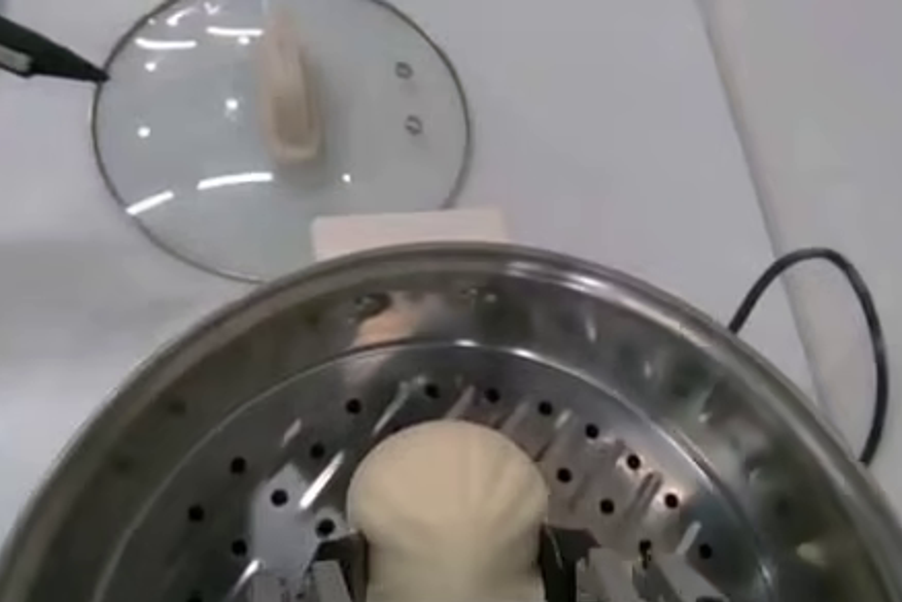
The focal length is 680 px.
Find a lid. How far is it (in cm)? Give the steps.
Location: (202, 110)
Opposite edges: (95, 140), (468, 140)
Apparent size = 468 − 95 = 373 px
Real size ≈ 27.7 cm
Depth = focal length × real size ÷ apparent size = 680 × 27.7 ÷ 373 = 50.5 cm
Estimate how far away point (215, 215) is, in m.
0.478
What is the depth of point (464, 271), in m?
0.251
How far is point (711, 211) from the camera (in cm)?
54.3
